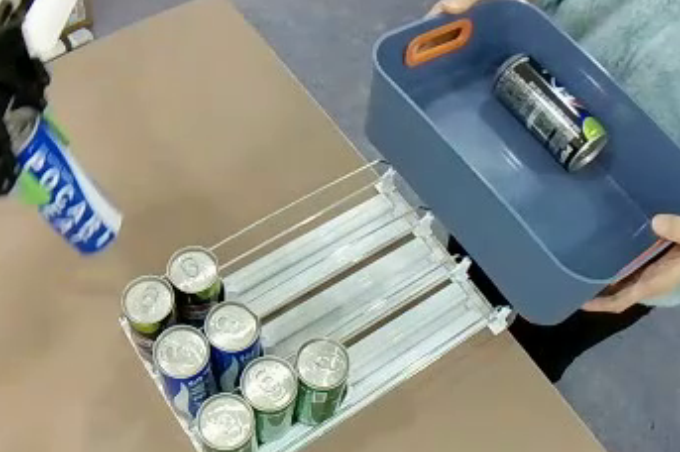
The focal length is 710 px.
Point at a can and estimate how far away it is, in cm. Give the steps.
Position in the image: (571, 133)
Opposite edges: (503, 65), (594, 157)
Apparent size = sqrt((594 - 503)^2 + (157 - 65)^2) = 129 px
Actual size: about 13.1 cm
Depth = focal length * actual size / apparent size = 710 * 13.1 / 129 = 72.1 cm
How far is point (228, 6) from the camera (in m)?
1.020
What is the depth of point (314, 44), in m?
2.197
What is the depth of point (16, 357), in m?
0.731
